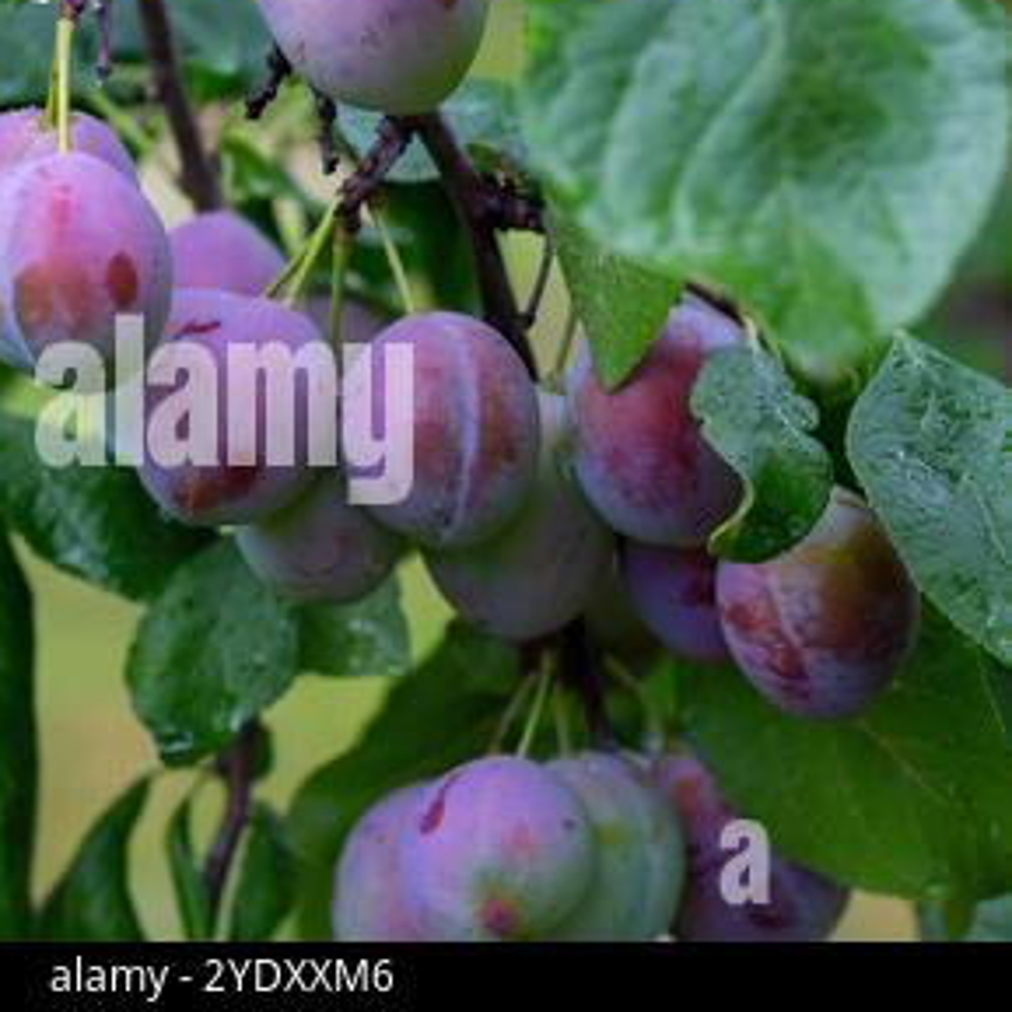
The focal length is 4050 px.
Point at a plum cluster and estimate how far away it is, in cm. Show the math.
Pixel: (562, 859)
Edges: (341, 852), (845, 894)
Apparent span = sqrt((845 - 341)**2 + (894 - 852)**2) = 506 px
Physical span ~ 9.2 cm
Depth = focal length * physical span / apparent span = 4050 * 9.2 / 506 = 73.6 cm
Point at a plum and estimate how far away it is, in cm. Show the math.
Pixel: (534, 555)
Edges: (495, 635), (562, 400)
Apparent span = sqrt((562 - 495)**2 + (635 - 400)**2) = 244 px
Physical span ~ 4.3 cm
Depth = focal length * physical span / apparent span = 4050 * 4.3 / 244 = 71.4 cm
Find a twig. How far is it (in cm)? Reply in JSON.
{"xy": [169, 68], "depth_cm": 83.9}
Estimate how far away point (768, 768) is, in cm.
75.8
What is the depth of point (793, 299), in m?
0.552
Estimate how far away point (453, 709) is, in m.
0.803
